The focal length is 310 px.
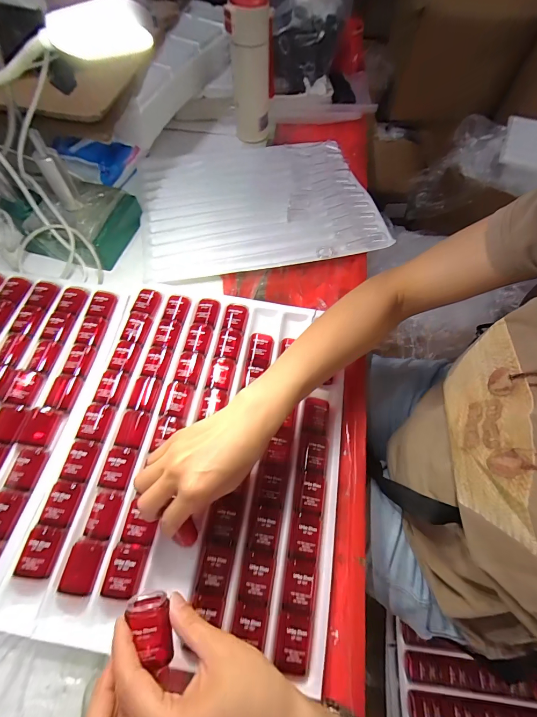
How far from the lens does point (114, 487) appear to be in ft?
1.048

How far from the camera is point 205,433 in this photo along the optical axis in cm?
26.7

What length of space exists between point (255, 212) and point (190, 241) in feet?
0.410

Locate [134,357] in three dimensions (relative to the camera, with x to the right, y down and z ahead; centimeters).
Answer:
(-17.0, -0.2, 39.3)

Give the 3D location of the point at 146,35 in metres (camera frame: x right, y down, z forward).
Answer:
(-0.072, -0.190, 0.182)

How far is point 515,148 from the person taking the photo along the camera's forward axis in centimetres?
91.8

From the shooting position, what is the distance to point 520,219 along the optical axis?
0.790 feet

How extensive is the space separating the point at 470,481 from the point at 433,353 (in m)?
0.628

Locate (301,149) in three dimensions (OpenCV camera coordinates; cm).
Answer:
(6.5, -40.9, 60.5)

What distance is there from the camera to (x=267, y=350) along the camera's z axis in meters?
0.400

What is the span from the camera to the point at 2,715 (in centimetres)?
25.5

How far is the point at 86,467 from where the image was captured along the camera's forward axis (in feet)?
1.082

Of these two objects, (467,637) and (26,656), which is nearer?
(26,656)

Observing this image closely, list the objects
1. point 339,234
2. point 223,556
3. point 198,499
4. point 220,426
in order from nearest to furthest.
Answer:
point 198,499
point 220,426
point 223,556
point 339,234

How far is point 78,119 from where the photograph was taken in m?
0.410

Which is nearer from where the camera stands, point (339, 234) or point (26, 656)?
point (26, 656)

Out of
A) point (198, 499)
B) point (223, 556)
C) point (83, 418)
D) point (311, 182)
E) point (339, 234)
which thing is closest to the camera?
point (198, 499)

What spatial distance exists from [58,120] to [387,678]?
3.026 ft

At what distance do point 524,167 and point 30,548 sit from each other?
1.368 metres

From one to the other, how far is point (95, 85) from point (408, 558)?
65.9cm

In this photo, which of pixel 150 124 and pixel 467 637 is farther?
pixel 150 124

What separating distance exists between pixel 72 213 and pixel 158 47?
40.4cm

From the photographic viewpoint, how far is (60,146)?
1.619 ft
